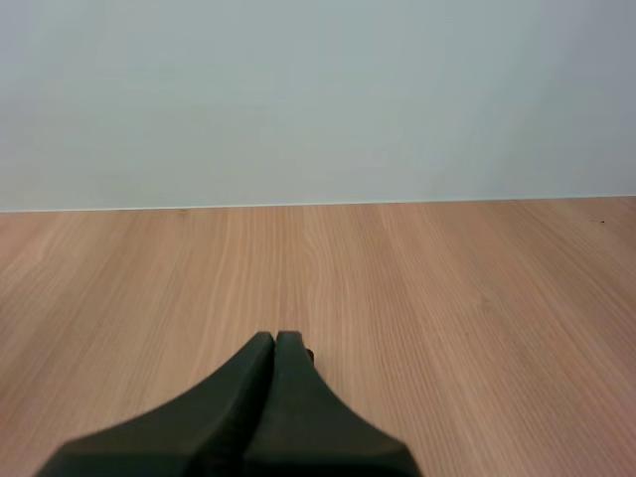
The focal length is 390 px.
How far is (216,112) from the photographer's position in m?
0.368

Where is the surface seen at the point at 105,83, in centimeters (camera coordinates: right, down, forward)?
(-19.4, -14.4, 34.5)

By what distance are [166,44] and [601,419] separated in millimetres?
422

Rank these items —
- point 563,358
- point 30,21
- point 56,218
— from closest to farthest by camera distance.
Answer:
point 563,358 < point 30,21 < point 56,218

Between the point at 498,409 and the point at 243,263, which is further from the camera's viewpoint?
the point at 243,263

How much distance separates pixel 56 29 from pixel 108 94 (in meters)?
0.059

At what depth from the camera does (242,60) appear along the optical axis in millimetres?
340

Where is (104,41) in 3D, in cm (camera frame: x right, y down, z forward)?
(-18.3, -17.1, 32.4)

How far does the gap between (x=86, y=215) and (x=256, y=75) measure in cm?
24.0

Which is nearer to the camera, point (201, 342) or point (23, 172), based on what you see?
point (201, 342)

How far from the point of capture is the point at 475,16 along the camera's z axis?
331mm

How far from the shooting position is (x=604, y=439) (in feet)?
0.724

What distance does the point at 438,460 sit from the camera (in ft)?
0.690

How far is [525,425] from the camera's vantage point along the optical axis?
0.745 ft

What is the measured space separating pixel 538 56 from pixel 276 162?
26.9 centimetres

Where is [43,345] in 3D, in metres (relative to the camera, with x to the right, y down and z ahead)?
(-0.198, 0.073, 0.272)

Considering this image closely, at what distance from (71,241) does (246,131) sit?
20.4cm

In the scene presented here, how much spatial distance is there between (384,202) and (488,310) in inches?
7.14

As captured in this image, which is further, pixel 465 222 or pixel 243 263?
pixel 465 222

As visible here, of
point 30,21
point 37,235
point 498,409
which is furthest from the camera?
point 37,235

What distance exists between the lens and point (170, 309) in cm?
30.2

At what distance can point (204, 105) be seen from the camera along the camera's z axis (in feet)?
1.189

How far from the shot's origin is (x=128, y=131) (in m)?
0.373
